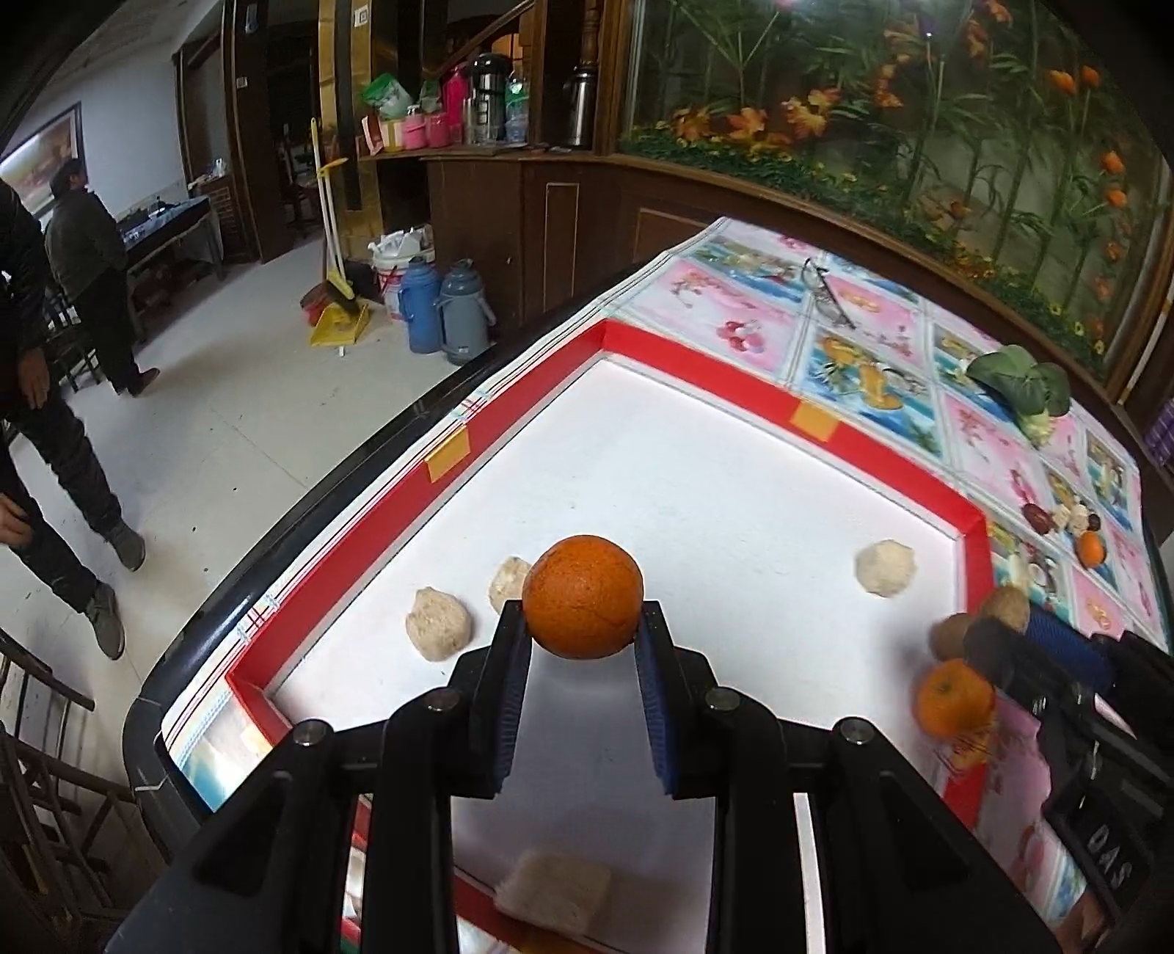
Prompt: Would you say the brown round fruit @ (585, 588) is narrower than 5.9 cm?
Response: yes

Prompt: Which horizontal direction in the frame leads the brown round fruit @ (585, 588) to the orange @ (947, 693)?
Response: right

